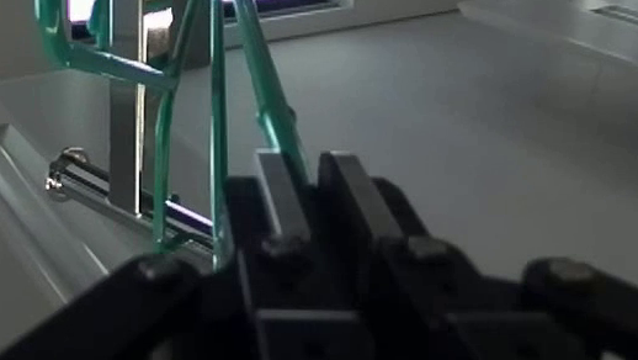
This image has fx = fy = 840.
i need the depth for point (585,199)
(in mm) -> 3397 mm
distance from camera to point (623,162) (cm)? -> 373.8 cm
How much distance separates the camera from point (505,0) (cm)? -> 450.6 cm
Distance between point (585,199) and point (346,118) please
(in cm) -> 102.4 cm
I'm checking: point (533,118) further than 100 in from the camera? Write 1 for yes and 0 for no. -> 1
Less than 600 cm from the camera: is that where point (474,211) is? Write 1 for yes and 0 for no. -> 1
